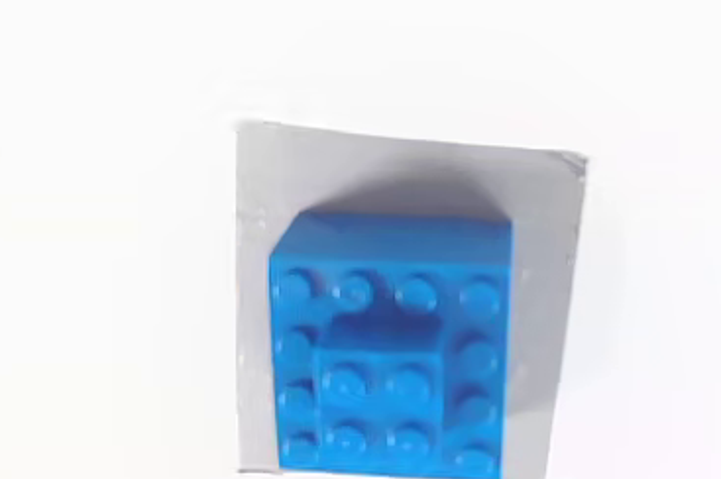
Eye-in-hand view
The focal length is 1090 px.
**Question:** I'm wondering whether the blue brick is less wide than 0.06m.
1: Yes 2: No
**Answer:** 1

